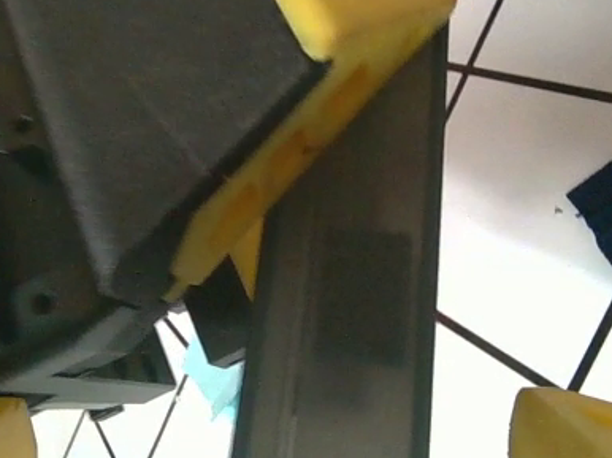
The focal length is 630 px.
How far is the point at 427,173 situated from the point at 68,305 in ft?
0.171

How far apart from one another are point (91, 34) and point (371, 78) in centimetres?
3.9

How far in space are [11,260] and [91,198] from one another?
1.8 centimetres

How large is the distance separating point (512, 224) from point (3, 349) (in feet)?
0.675

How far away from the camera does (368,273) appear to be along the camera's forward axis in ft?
0.288

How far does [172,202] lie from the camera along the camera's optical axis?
2.76 inches

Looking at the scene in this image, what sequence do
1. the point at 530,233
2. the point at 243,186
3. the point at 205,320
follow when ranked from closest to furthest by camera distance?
the point at 243,186
the point at 205,320
the point at 530,233

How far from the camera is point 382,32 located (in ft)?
0.269

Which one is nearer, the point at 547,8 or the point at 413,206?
the point at 413,206

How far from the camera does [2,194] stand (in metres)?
0.084

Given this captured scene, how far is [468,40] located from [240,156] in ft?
0.775

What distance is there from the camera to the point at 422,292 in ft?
0.285

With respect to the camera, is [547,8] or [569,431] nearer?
[569,431]

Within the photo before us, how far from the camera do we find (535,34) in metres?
0.257

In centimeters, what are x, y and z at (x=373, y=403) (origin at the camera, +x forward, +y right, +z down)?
(8.4, 0.9, 2.3)

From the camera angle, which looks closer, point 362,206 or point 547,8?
point 362,206

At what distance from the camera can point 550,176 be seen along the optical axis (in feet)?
0.781

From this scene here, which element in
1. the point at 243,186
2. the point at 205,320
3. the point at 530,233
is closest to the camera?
the point at 243,186

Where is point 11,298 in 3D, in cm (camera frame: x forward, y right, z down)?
(7.8, -3.8, 0.9)

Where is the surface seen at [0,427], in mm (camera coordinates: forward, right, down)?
(82, -41, 27)

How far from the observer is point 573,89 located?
9.42 inches

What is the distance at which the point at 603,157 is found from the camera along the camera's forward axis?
0.225 m
